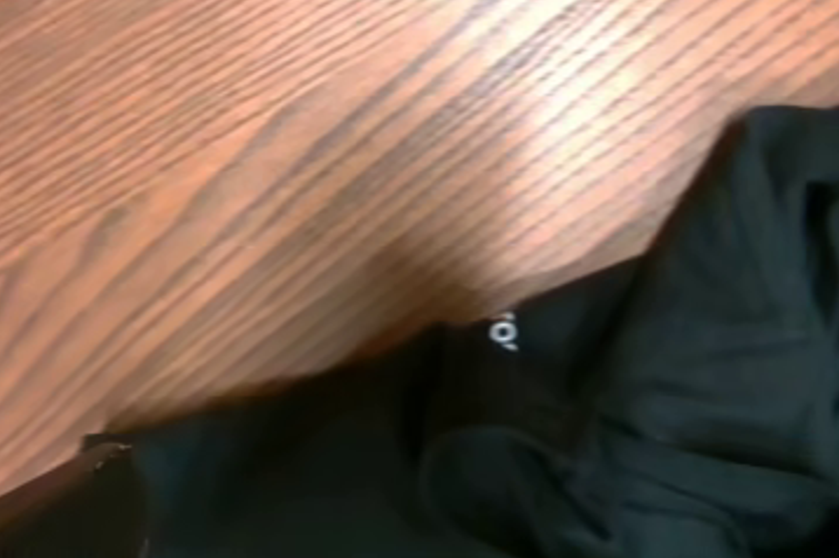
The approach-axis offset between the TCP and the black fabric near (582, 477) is 14.2 cm.
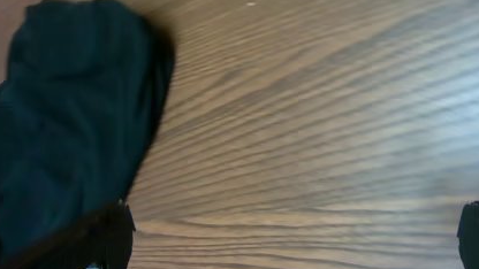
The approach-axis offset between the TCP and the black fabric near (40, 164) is 26.3 cm.
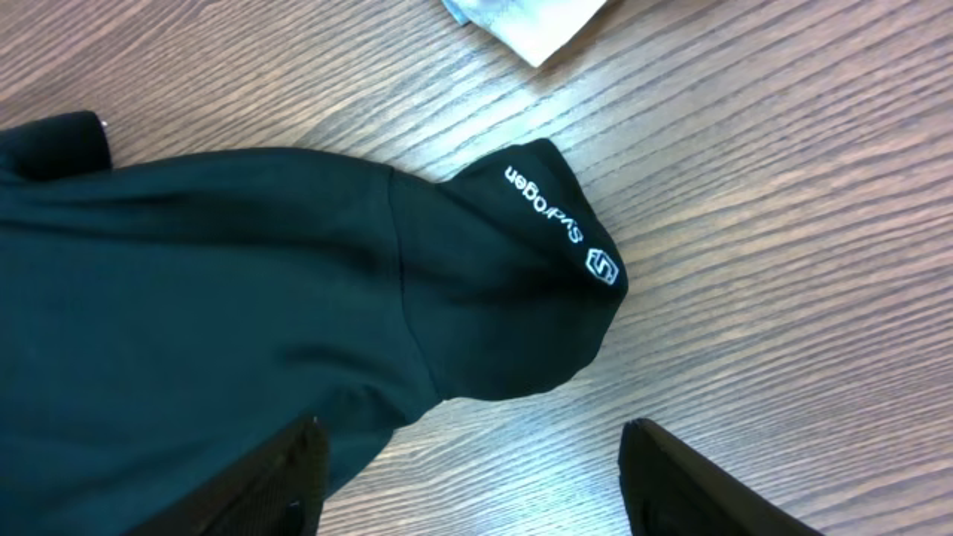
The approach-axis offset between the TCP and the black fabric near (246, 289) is 16.1 cm.
